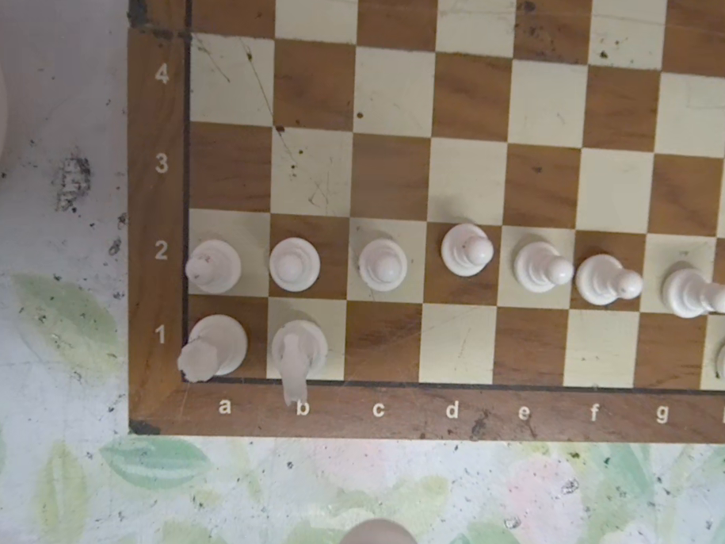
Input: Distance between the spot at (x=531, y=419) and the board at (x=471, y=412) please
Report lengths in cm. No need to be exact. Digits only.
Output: 2
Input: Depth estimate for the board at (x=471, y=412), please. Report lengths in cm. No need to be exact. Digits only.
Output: 18
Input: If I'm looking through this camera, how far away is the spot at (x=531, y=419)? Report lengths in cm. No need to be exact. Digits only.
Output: 18
